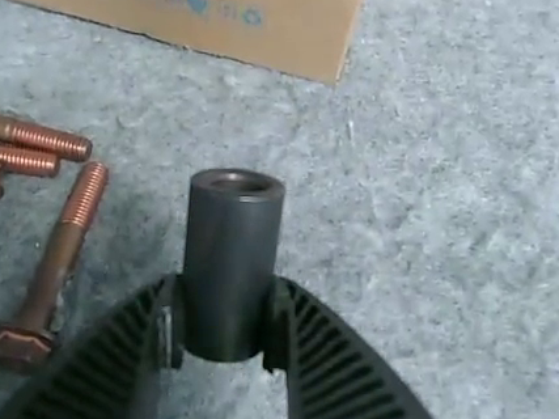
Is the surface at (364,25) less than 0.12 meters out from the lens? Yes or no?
No.
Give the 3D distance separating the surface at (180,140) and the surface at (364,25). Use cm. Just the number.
10.4
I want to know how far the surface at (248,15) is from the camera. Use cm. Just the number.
22.2
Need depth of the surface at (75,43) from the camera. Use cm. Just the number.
24.4
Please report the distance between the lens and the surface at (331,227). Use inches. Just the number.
8.2
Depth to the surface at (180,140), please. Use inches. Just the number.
8.7
